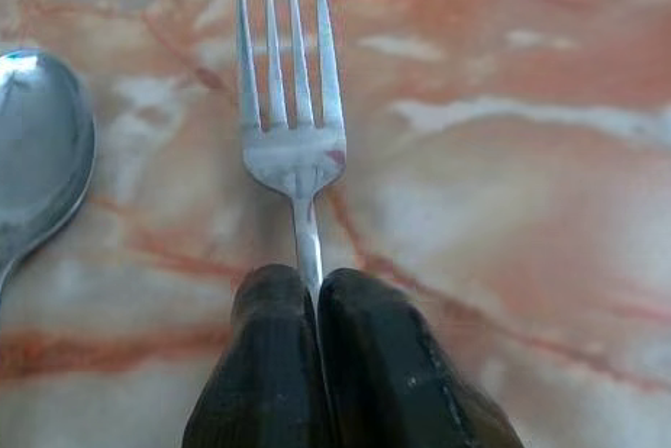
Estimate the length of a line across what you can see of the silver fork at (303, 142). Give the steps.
True span ≈ 2.5 cm
Edge pixels: (242, 148), (346, 139)
Span in the image = √((346 - 242)² + (148 - 139)²) = 104 px
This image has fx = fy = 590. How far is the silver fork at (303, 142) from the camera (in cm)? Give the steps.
Depth = focal length × true span / span in the image = 590 × 2.5 / 104 = 14.2 cm
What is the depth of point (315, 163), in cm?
13.4
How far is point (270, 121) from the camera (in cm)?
14.6
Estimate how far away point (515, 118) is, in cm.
13.8
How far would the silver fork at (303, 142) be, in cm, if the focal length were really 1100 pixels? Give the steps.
Depth = focal length × true span / span in the image = 1100 × 2.5 / 104 = 26.4 cm
